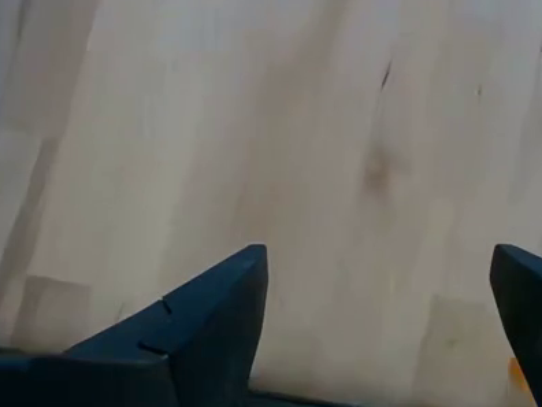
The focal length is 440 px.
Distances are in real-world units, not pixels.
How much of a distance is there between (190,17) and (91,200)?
166 mm

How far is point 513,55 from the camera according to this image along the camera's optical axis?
376 millimetres

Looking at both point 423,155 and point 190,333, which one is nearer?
point 190,333

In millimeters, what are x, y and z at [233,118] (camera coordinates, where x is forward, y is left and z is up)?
(370, 30, 70)

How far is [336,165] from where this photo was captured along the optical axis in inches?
14.77

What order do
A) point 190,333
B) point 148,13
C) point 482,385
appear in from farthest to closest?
point 482,385 > point 148,13 > point 190,333

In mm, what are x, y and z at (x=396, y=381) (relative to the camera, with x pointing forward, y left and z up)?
(386, -112, -159)

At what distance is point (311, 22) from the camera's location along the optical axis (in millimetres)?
368

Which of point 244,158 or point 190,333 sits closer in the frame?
point 190,333

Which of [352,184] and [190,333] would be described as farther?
[352,184]

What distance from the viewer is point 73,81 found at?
36.4 centimetres

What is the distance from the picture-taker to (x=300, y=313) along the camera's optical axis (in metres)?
0.380

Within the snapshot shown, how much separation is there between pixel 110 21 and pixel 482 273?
38.0 centimetres

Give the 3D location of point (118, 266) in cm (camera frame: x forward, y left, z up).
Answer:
(37.3, 11.9, -5.0)

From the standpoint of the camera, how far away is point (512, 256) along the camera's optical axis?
0.289ft

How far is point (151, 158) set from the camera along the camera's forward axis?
0.370 meters

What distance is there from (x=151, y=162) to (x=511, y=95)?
32.2 cm

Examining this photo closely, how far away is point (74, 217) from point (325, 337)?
0.736 ft

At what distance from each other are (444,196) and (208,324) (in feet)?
1.149

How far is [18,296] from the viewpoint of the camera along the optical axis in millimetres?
371

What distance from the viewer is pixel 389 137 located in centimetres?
37.6

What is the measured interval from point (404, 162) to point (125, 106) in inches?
9.23

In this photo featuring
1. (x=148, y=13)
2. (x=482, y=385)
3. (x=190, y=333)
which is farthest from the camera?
(x=482, y=385)
